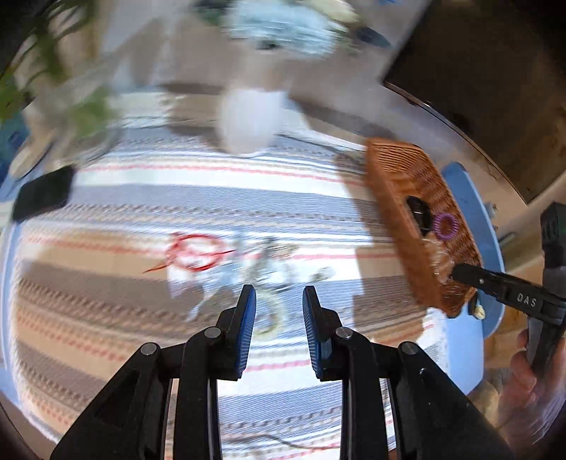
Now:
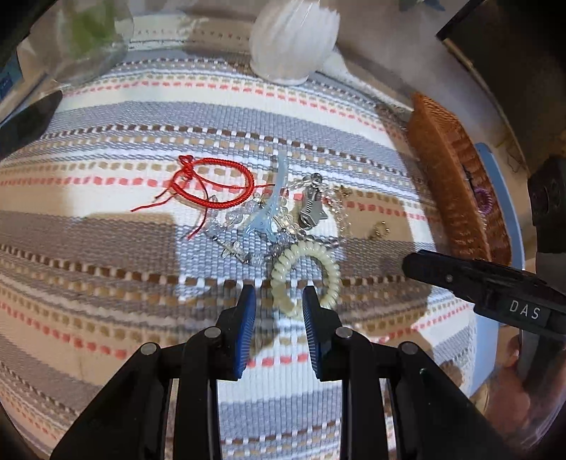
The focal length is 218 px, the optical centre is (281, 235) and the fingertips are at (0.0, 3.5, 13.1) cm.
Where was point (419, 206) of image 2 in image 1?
[370, 246]
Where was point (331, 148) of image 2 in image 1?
[287, 211]
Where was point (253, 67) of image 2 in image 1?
[222, 145]
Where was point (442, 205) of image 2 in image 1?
[396, 240]
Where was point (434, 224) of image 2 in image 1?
[387, 259]
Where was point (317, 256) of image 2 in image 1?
[270, 299]
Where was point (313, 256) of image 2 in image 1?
[267, 298]
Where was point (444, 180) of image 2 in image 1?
[395, 219]
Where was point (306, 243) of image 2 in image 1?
[262, 290]
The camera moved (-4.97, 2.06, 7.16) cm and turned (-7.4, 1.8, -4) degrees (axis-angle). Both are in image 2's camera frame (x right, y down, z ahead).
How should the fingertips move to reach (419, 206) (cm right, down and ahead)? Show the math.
In image 1: (370, 246)
Lens distortion: too large to triangulate
Depth ≈ 22.5 cm
Right of the camera ≈ 16.7 cm
Down from the camera ≈ -3.5 cm
Offset = (right, down, depth) - fingertips = (16.7, -3.5, 22.5) - (0.0, 3.5, 13.1) = (16.7, -7.0, 9.4) cm
Between the fingers? no
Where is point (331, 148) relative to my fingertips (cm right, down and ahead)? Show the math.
In image 1: (287, 211)
Lens distortion: too large to triangulate
Depth ≈ 20.1 cm
Right of the camera ≈ 5.0 cm
Down from the camera ≈ -8.6 cm
Offset = (right, down, depth) - fingertips = (5.0, -8.6, 20.1) - (0.0, 3.5, 13.1) = (5.0, -12.1, 7.0) cm
Between the fingers? no
